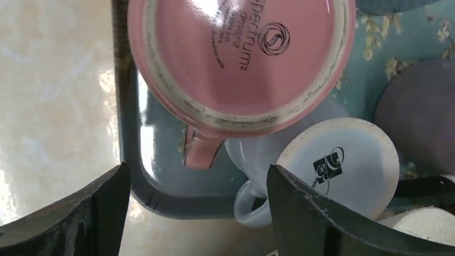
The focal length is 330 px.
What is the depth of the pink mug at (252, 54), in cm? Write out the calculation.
True size ~ 8.0 cm
Endpoints: (133, 54), (348, 54)
Apparent size = 348 - 133 = 215 px
Distance from the camera = focal length * true size / apparent size = 330 * 8.0 / 215 = 12.3 cm
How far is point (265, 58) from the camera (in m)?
0.125
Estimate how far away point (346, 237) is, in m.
0.070
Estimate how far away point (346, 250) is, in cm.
6.8
